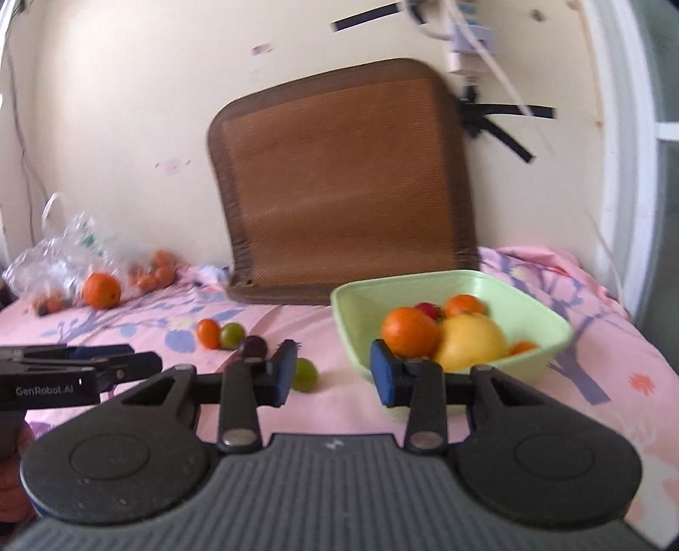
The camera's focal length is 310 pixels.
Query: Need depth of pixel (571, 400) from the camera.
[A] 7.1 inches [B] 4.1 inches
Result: [A]
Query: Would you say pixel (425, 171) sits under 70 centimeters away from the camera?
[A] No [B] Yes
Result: [B]
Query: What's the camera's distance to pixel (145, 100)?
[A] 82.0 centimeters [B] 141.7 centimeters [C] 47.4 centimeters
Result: [C]
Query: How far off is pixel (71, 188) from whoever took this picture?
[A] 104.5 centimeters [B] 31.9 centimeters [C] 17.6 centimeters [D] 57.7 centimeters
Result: [D]
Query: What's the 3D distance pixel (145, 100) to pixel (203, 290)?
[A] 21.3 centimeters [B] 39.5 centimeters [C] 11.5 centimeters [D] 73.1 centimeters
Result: [B]
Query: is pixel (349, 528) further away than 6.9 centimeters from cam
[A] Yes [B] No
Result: [B]
